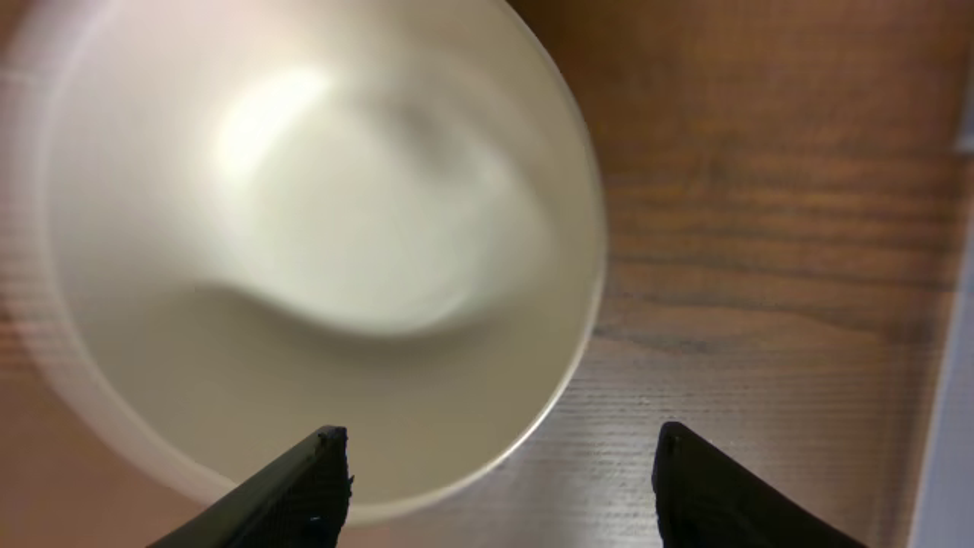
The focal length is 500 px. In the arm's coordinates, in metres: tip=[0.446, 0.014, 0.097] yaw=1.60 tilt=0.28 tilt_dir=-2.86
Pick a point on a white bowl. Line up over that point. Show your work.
White bowl: pixel (254, 324)
Spot straight below the gripper: (507, 308)
Offset right in the image ≈ -0.104 m
Offset up in the image ≈ -0.008 m
Image right, in the arm's axes = (cos(yaw), sin(yaw)) = (cos(1.60), sin(1.60)) = (-0.029, 1.000)
Image up, in the arm's axes = (-sin(yaw), cos(yaw)) = (-1.000, -0.029)
Move = offset right × image right + offset up × image up = -0.104 × (-0.029, 1.000) + (-0.008) × (-1.000, -0.029) = (0.011, -0.104) m
Target = tip + move = (0.446, 0.014) + (0.011, -0.104) = (0.457, -0.090) m
Length of the move = √(0.011² + (-0.104)²) = 0.105 m
Lined up before moving (within 0.02 m)? 0.105 ≥ 0.02, so no
